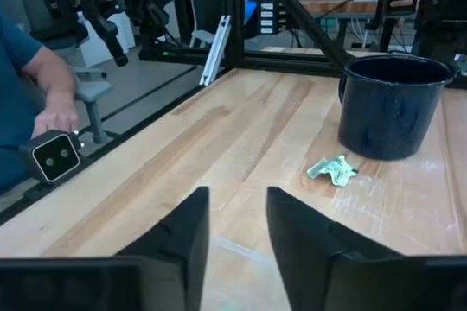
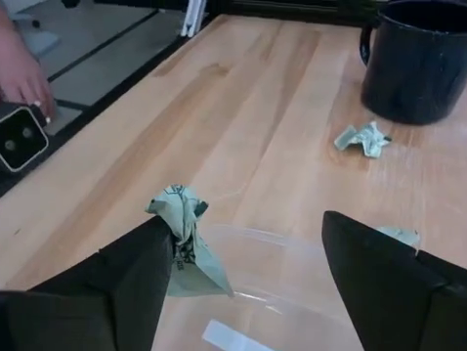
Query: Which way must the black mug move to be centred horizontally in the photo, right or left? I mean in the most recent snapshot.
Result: left
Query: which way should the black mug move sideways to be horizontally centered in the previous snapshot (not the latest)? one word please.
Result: left
